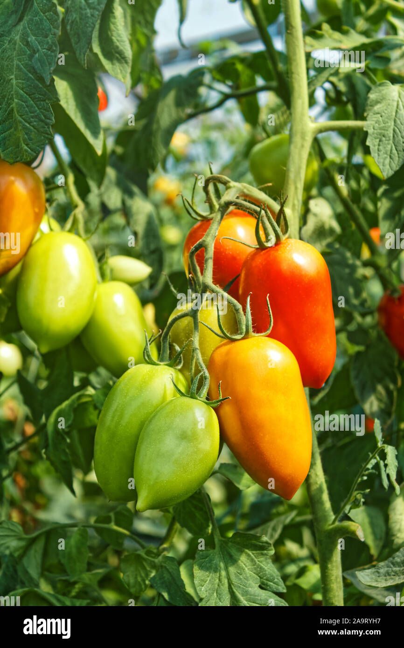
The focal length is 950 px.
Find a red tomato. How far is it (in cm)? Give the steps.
Position in the image: (293, 303)
Opposite edges: (269, 247), (325, 380)
Size in pixels = √((325 - 269)² + (380 - 247)²) = 144 px
Actual size ≈ 7.2 cm
Distance from the camera = focal length × actual size / size in pixels = 950 × 7.2 / 144 = 47.5 cm
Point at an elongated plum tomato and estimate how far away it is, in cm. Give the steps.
Position in the image: (263, 411)
Opposite edges: (241, 340), (289, 498)
Size in pixels = √((289 - 241)² + (498 - 340)²) = 165 px
Actual size ≈ 7.8 cm
Distance from the camera = focal length × actual size / size in pixels = 950 × 7.8 / 165 = 44.9 cm
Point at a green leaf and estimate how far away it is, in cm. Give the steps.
Position in the image: (80, 99)
Opposite edges: (66, 54), (99, 154)
Size in pixels = √((99 - 66)² + (154 - 54)²) = 105 px
Actual size ≈ 6.0 cm
Distance from the camera = focal length × actual size / size in pixels = 950 × 6.0 / 105 = 54.3 cm
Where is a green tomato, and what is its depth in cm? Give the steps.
Position in the image: (129, 423)
Opposite edges: (103, 490), (152, 365)
Size in pixels = √((152 - 103)² + (490 - 365)²) = 134 px
Actual size ≈ 6.4 cm
Distance from the camera = focal length × actual size / size in pixels = 950 × 6.4 / 134 = 45.4 cm
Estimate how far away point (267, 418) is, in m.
0.442
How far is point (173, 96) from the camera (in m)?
0.670
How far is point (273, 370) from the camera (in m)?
0.441
